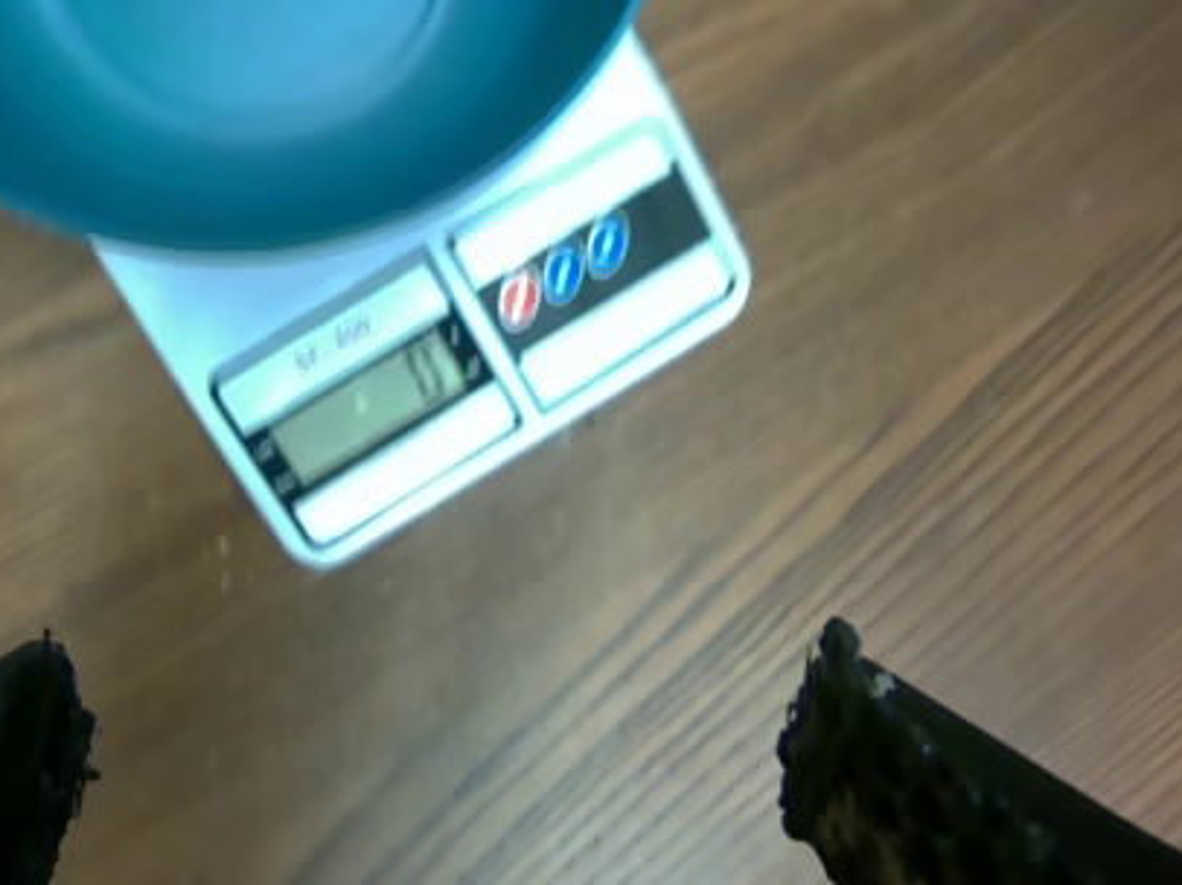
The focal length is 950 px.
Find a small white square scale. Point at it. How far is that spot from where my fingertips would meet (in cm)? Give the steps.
Where the fingertips would meet: pixel (448, 697), depth ≈ 9.5 cm
Small white square scale: pixel (385, 356), depth ≈ 25.5 cm
Forward = object depth - fingertip depth = 25.5 - 9.5 = 16.0 cm
Right of the fingertips ≈ -1.8 cm
Down from the fingertips ≈ -3.5 cm
Straight-line distance = √(forward² + right² + down²) = √(16.0² + (-1.8)² + (-3.5)²) = 16.5 cm
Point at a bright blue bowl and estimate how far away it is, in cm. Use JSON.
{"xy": [216, 39], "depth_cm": 23.3}
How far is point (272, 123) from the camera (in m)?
0.23
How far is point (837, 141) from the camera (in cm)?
28.9
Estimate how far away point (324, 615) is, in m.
0.28
